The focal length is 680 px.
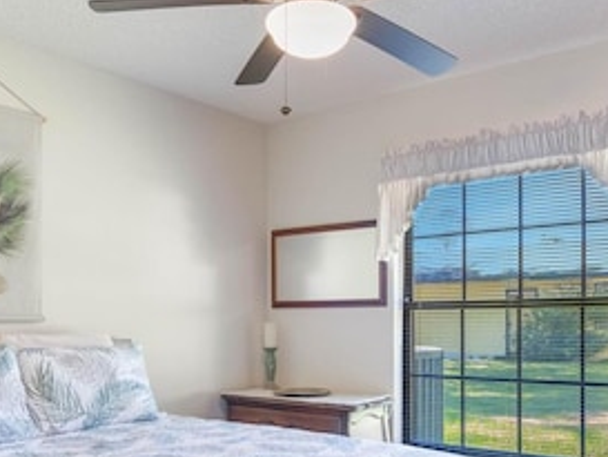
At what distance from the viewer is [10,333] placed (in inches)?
128

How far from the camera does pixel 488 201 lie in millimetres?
3889

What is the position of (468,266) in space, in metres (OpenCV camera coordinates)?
(0.95, 0.23, 3.94)

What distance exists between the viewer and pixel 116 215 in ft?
12.7

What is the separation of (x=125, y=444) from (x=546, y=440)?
2.23m

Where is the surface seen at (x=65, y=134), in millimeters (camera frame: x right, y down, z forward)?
(-1242, -467, 3675)

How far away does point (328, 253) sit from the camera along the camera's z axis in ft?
14.6

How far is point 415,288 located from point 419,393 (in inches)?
25.2

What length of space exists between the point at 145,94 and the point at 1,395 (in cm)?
207

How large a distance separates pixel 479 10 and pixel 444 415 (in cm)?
219

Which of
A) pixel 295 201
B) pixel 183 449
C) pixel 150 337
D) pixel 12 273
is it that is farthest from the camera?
pixel 295 201

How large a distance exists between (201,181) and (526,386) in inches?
91.2

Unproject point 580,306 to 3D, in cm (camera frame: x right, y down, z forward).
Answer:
(144, 42, 351)

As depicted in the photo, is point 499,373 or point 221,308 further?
point 221,308

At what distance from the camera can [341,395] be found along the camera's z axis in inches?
161

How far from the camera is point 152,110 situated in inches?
163

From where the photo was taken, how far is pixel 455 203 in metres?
4.02

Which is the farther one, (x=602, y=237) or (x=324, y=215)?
(x=324, y=215)

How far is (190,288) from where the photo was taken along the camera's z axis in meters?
4.24

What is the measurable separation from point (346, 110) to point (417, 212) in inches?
32.6

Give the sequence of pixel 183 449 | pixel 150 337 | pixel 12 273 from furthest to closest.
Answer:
1. pixel 150 337
2. pixel 12 273
3. pixel 183 449

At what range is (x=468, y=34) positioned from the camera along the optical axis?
3424 millimetres

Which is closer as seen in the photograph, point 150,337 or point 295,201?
point 150,337
